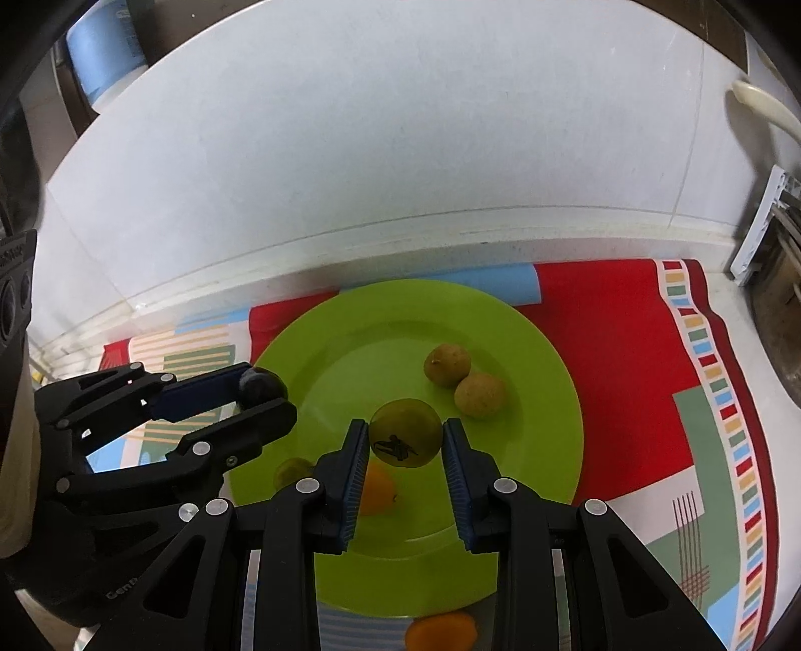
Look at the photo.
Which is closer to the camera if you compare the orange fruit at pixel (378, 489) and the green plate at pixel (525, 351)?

The orange fruit

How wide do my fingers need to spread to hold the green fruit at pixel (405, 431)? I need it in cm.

Roughly 2.7 cm

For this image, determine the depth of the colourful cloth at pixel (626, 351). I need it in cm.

Roughly 18.4 cm

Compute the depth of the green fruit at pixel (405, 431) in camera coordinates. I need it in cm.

Roughly 10.5 cm

